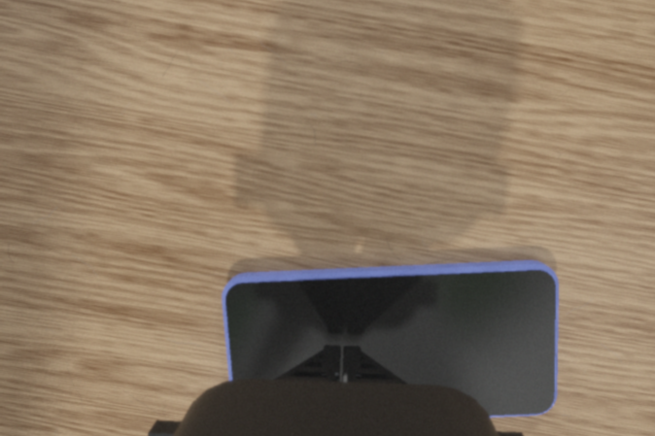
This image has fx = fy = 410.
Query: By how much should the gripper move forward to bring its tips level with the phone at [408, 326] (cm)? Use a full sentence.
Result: Counting only the direction the gripper points, the phone at [408, 326] is ahead of the jaw tips by 0.9 centimetres.
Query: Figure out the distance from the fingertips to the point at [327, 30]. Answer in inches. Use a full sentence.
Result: Distance from the claw tips to the point at [327, 30] is estimated at 5.2 inches.
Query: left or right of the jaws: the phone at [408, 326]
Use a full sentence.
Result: To grasp the phone at [408, 326], the jaws have to slide right.
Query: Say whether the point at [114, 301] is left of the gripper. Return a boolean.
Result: True
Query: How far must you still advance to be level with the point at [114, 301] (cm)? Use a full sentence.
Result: The point at [114, 301] lies ahead of the gripper tips, along the gripper axis, by 1.8 centimetres.
